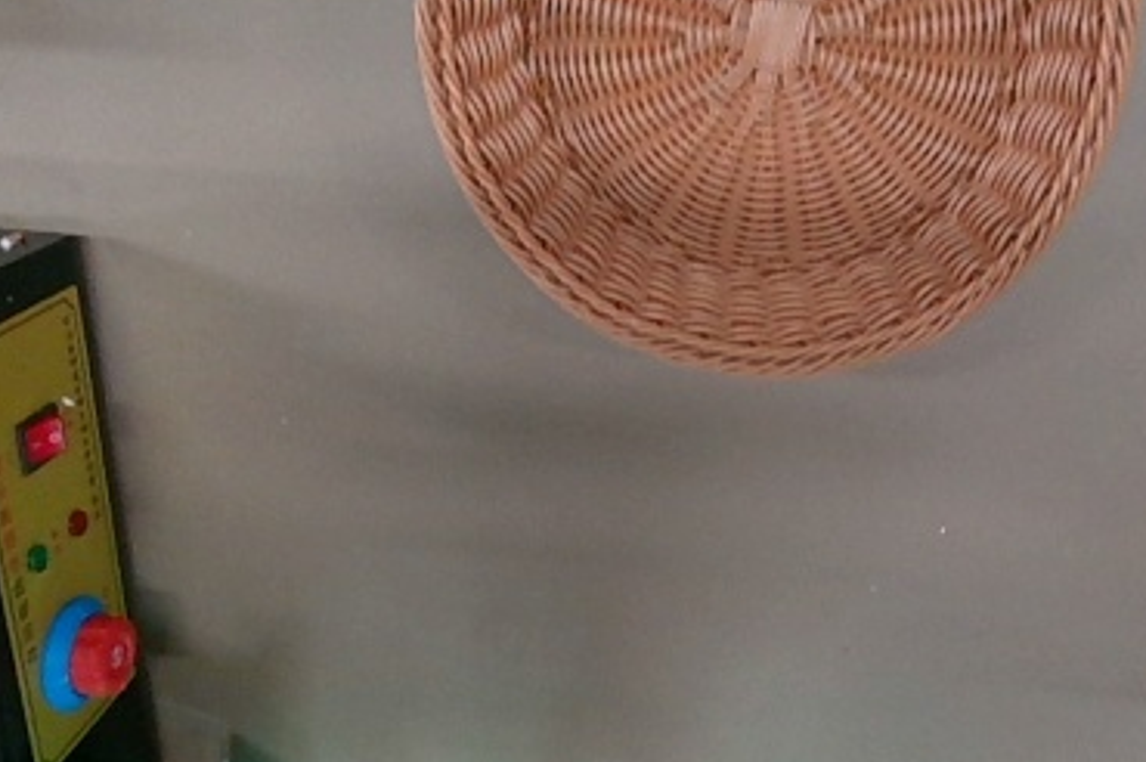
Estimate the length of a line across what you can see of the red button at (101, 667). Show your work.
True span ≈ 4.1 cm
Edges: (97, 698), (109, 615)
Apparent span = √((109 − 97)² + (698 − 615)²) = 84 px
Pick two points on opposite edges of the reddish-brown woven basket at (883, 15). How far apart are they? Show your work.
True span ≈ 29.0 cm
Edges: (419, 15), (1135, 15)
Apparent span = 1135 − 419 = 716 px
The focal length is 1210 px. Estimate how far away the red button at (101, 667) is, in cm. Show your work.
Depth = focal length × true span ÷ apparent span = 1210 × 4.1 ÷ 84 = 59.1 cm
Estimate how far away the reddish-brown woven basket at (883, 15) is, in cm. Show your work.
Depth = focal length × true span ÷ apparent span = 1210 × 29.0 ÷ 716 = 49.0 cm
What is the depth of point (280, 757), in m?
0.710
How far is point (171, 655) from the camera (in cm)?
68.5
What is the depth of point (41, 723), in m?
0.579
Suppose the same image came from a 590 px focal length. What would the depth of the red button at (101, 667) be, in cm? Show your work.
Depth = focal length × true span ÷ apparent span = 590 × 4.1 ÷ 84 = 28.8 cm
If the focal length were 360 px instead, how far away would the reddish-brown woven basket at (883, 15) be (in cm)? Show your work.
Depth = focal length × true span ÷ apparent span = 360 × 29.0 ÷ 716 = 14.6 cm
